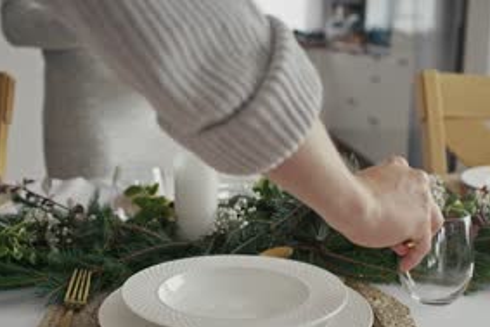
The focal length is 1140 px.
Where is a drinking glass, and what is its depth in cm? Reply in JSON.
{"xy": [444, 265], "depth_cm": 127.3}
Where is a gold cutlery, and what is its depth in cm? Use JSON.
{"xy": [64, 322], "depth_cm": 123.2}
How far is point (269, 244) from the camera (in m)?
1.430
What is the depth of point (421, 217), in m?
1.141
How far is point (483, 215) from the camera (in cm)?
144.5
